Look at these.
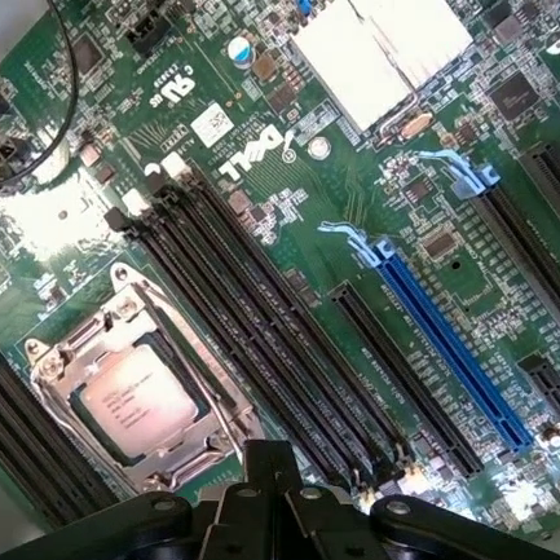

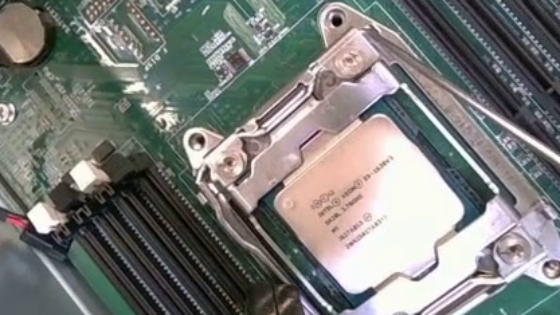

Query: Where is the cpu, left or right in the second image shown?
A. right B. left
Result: A
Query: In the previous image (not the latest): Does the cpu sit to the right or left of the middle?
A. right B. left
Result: B
